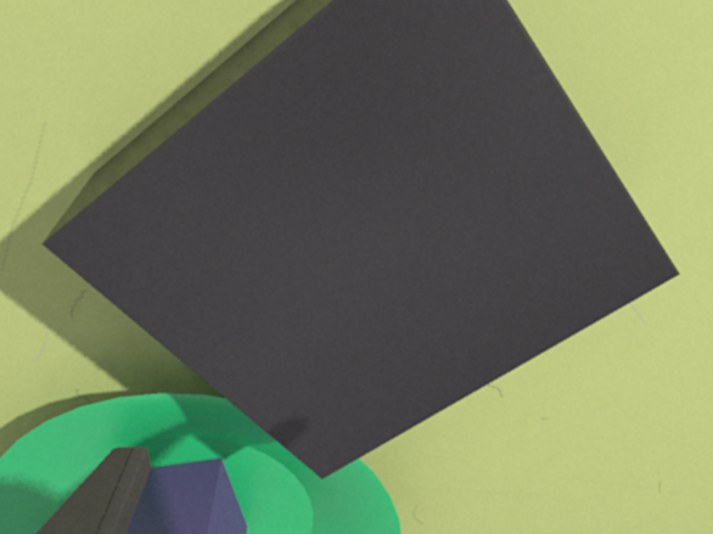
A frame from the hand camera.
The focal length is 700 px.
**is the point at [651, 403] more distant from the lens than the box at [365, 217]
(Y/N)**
Y.

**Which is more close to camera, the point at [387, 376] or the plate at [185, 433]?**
The point at [387, 376].

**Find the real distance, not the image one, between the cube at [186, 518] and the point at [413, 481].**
About 0.086 meters.

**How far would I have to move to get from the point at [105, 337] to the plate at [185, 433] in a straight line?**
About 0.044 meters.

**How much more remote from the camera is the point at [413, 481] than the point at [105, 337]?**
About 0.038 meters.

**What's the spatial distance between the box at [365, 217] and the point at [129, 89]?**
About 0.076 meters.

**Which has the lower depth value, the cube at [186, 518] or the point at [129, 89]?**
The point at [129, 89].

